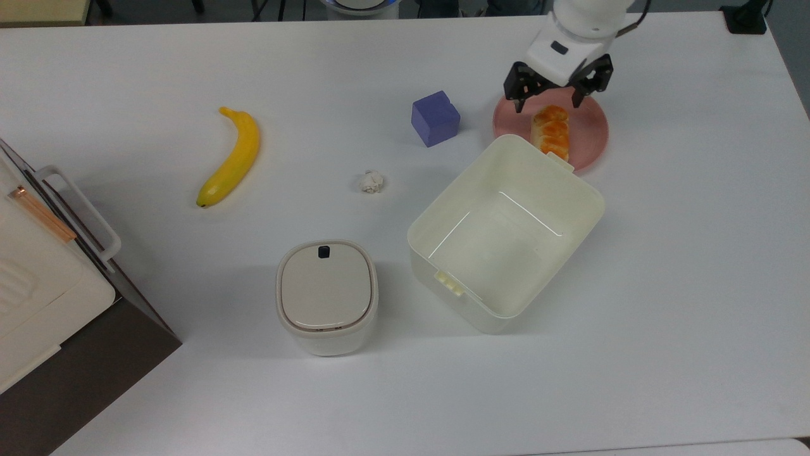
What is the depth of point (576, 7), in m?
0.663
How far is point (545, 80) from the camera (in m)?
0.824
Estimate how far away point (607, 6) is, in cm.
63.8
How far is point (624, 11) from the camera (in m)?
0.666
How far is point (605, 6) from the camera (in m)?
0.640
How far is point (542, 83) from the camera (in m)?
0.829
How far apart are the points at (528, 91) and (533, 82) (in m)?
0.016
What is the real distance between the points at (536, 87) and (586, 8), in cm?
19.0
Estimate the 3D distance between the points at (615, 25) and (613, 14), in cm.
2.9
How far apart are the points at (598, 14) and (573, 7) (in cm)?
3.1
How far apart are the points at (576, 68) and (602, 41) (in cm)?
4.5
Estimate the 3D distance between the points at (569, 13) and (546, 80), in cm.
15.1
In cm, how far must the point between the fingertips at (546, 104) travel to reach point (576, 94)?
4.8
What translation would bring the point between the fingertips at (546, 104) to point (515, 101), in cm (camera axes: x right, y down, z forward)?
-5.6, 0.0, -2.9
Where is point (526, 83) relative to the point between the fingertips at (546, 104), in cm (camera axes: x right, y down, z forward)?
-4.2, -2.1, -4.8
